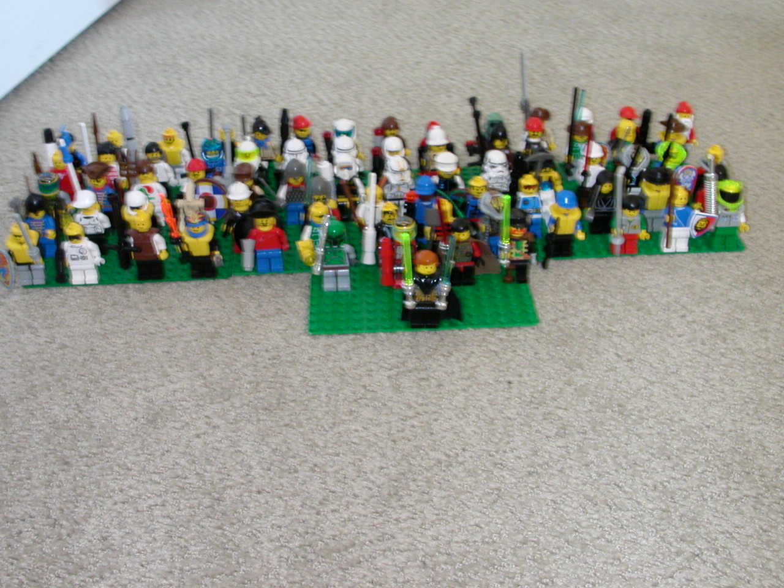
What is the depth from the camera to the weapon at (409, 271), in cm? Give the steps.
Edge pixels: (405, 232), (409, 310)
Real size across the line of sight ≈ 4.3 cm
Size in pixels = √((409 - 405)² + (310 - 232)²) = 78 px
Focal length ≈ 970 px
Depth = focal length · real size / size in pixels = 970 · 4.3 / 78 = 53.5 cm
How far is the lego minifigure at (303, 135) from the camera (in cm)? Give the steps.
Edge pixels: (301, 115), (310, 156)
Real size across the line of sight ≈ 3.0 cm
Size in pixels = √((310 - 301)² + (156 - 115)²) = 42 px
Depth = focal length · real size / size in pixels = 970 · 3.0 / 42 = 69.3 cm
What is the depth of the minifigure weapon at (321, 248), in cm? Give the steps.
Edge pixels: (326, 215), (315, 275)
Real size across the line of sight ≈ 3.5 cm
Size in pixels = √((326 - 315)² + (275 - 215)²) = 61 px
Depth = focal length · real size / size in pixels = 970 · 3.5 / 61 = 55.7 cm
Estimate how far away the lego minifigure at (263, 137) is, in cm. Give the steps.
Edge pixels: (255, 116), (273, 162)
Real size across the line of sight ≈ 3.5 cm
Size in pixels = √((273 - 255)² + (162 - 116)²) = 49 px
Depth = focal length · real size / size in pixels = 970 · 3.5 / 49 = 69.3 cm
